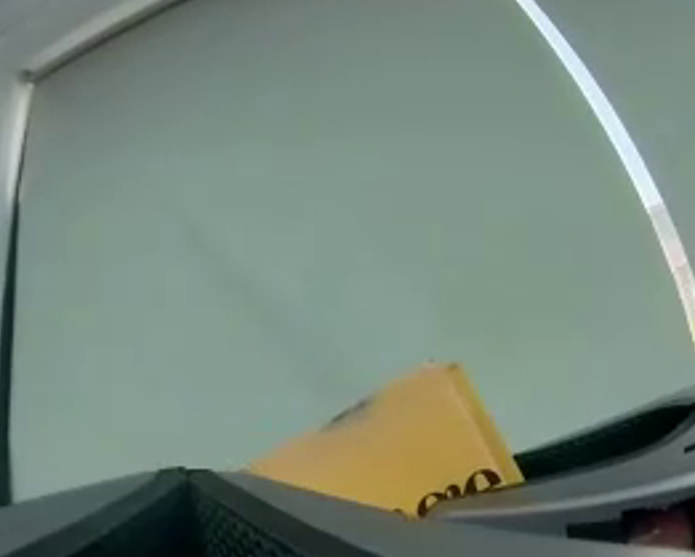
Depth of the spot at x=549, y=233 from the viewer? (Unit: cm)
84.8 centimeters.
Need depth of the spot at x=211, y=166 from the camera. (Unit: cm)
98.4 centimeters.
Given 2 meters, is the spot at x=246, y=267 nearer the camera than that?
Yes.
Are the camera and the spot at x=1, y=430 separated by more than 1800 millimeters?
No.
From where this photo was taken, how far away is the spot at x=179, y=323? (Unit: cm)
87.7 centimeters.
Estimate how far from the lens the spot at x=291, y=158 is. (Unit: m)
0.959 meters.
